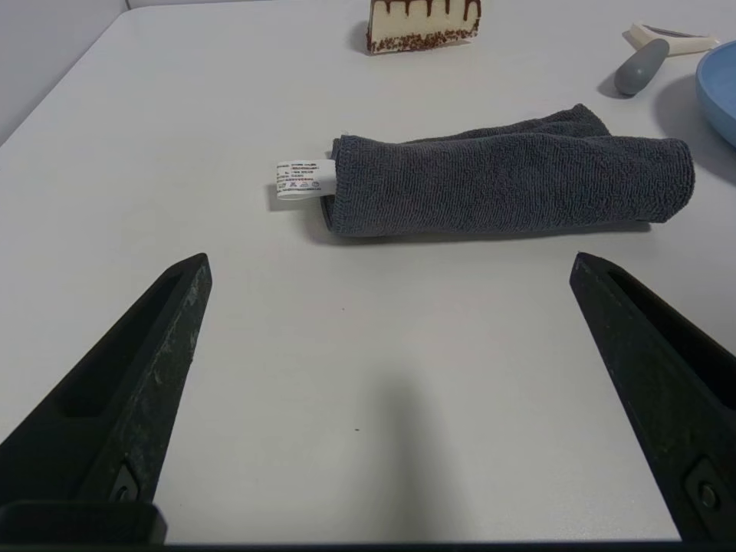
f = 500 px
* **depth to the rolled dark grey towel @ (505, 180):** 232 mm.
* **pixel (214, 21) depth (from camera):** 494 mm.
* **nearest pick (pixel (465, 353), pixel (173, 220)):** Pixel (465, 353).
* **depth separation pixel (279, 286) to pixel (473, 108):** 117 mm.
* **pixel (276, 293) range from camera:** 232 mm.
* **pixel (489, 355) z-depth:** 206 mm.
* **Euclidean pixel (489, 355)–the rolled dark grey towel @ (505, 180):** 83 mm.
